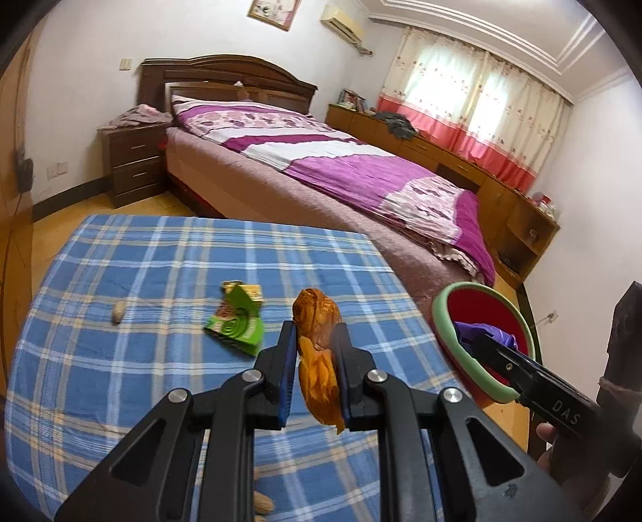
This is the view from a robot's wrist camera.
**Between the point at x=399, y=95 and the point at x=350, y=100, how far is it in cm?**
71.6

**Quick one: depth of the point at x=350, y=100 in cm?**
298.2

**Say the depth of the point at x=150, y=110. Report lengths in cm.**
109.5

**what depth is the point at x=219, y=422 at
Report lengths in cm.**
5.1

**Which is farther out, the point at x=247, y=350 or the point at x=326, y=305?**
point at x=247, y=350

